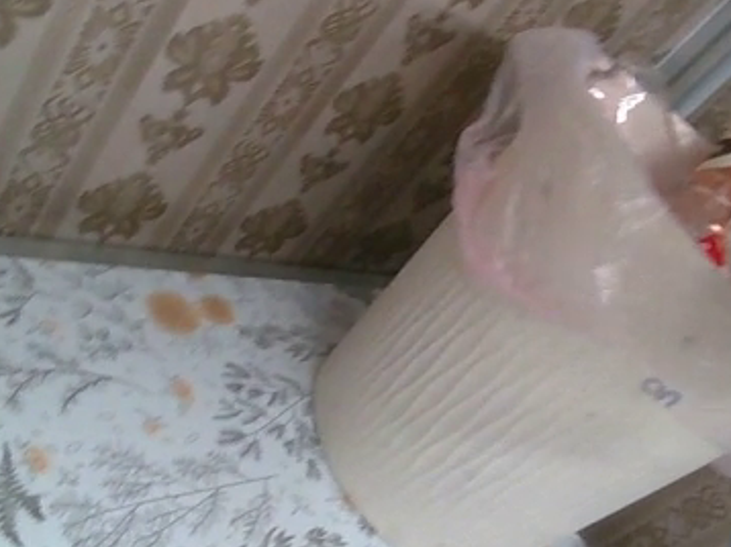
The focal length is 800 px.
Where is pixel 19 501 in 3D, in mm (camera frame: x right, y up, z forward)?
(-182, -119, 410)

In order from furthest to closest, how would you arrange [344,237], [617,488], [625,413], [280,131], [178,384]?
[344,237], [280,131], [178,384], [617,488], [625,413]

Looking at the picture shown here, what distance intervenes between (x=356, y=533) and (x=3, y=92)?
35.7cm

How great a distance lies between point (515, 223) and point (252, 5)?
20.8 centimetres

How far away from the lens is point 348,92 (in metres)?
0.591

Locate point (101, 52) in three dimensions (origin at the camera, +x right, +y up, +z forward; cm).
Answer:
(-15.4, 12.8, 47.2)

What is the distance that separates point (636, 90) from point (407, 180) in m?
0.215

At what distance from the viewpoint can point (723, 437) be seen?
0.451 metres

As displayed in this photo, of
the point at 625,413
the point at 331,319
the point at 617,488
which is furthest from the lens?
the point at 331,319

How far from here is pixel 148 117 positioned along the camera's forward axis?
52.6 cm

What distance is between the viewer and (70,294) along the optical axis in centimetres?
52.5

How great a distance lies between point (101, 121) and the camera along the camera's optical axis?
0.512 m

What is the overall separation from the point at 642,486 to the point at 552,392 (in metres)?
0.095

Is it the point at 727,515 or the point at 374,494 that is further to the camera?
the point at 727,515

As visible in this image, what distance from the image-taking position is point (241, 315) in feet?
2.034

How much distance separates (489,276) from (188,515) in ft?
0.747

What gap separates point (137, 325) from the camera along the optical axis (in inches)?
21.43

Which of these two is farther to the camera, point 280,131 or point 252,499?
point 280,131

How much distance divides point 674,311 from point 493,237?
10.7cm

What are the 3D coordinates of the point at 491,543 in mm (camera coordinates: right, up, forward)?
(88, -190, 545)

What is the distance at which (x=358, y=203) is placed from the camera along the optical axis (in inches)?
27.89

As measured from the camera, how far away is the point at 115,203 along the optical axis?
57.5cm

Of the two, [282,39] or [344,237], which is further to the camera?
[344,237]
